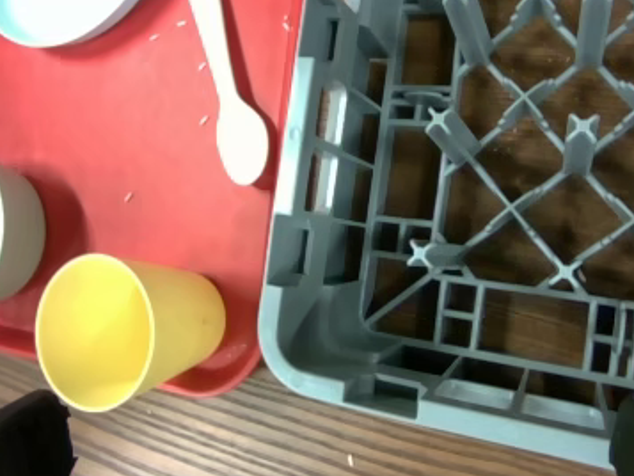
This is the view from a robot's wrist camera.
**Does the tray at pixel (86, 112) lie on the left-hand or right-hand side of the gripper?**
left

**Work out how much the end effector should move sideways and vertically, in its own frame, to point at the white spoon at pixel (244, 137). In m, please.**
left 0.059, then down 0.034

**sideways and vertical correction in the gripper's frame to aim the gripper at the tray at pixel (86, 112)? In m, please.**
left 0.182, then down 0.035

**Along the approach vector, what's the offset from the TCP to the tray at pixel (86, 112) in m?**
0.326

